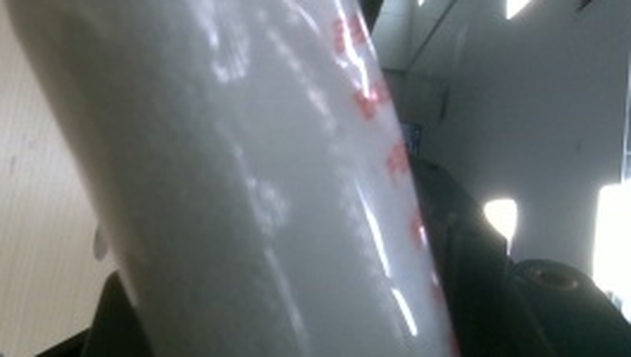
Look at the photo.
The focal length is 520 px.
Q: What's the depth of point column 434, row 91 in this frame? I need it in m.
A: approx. 3.74 m
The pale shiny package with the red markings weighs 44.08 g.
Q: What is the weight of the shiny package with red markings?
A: It weighs 44.08 g.
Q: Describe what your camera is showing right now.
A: A glossy, whitish plastic-looking package with red marks along its right side fills most of the view, with dark gripper parts near the bottom, a pale wood-like surface on the left and bright lights on the right.
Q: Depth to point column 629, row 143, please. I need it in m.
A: approx. 2.54 m
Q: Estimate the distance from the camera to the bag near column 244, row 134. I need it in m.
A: approx. 0.06 m
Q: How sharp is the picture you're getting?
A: It's rather soft and blurry, with bright glare on the shiny surface.
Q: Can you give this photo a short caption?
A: A shiny pale package with red markings, seen up close by the gripper.
